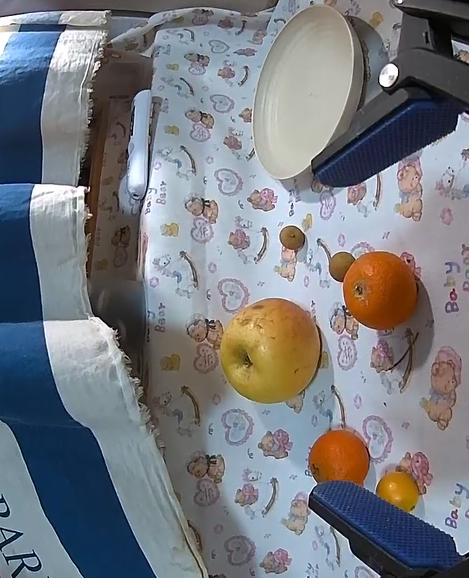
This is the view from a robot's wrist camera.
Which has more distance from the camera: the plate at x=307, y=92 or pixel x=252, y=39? Farther: pixel x=252, y=39
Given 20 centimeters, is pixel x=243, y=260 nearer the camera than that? no
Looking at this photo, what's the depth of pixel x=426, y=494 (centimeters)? I'd estimate 17.0 centimeters.
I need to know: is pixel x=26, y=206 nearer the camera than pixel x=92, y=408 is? no
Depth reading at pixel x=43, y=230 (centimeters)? The depth is 24.7 centimeters.
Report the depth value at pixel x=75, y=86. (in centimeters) It's about 29.8 centimeters away.
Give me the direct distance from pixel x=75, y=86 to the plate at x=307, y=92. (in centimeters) It comes to 23.9 centimeters.
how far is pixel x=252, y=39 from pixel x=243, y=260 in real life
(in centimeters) 38.6 centimeters or so.
